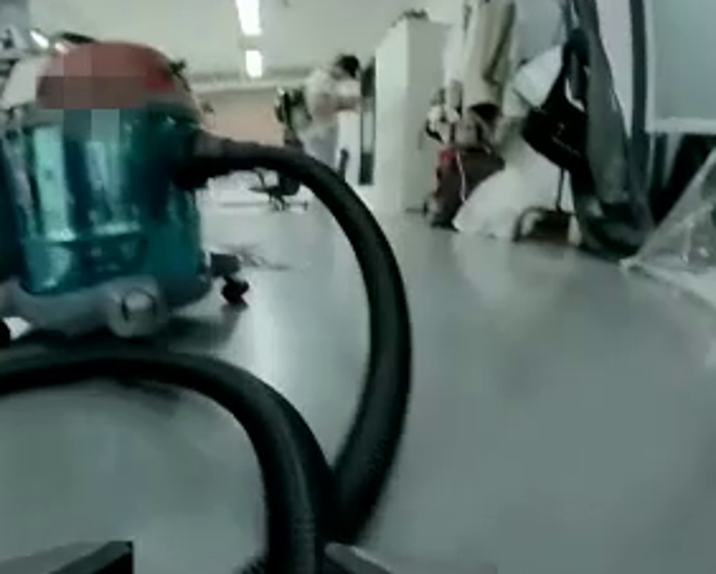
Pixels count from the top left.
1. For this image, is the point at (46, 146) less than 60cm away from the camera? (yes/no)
Yes.
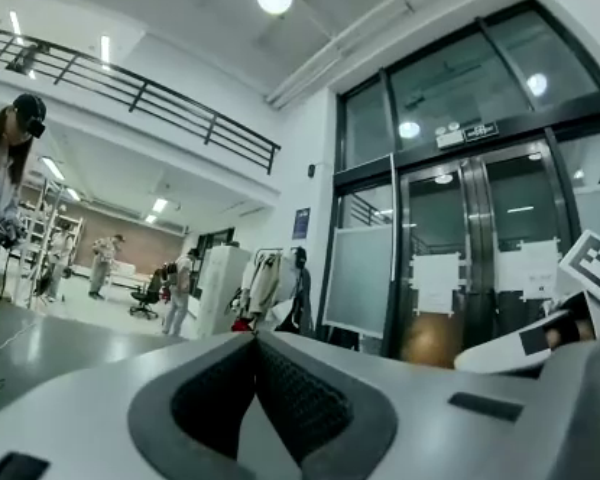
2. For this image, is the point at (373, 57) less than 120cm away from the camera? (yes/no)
No.
